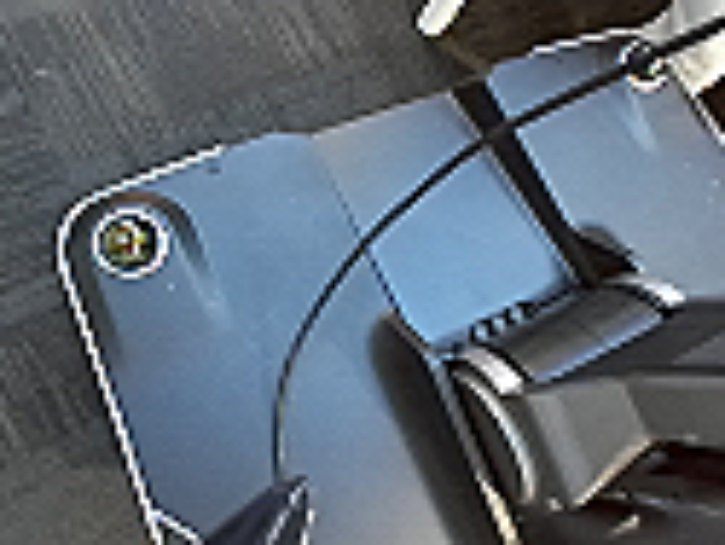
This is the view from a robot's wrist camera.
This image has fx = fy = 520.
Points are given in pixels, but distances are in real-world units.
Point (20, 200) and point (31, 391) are 23 cm apart.
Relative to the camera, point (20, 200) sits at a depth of 62 cm.
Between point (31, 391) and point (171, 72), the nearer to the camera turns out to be point (31, 391).
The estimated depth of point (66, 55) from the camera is 67 cm.
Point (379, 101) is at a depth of 73 cm.
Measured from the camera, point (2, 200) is 62 cm away.
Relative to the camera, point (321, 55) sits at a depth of 72 cm.
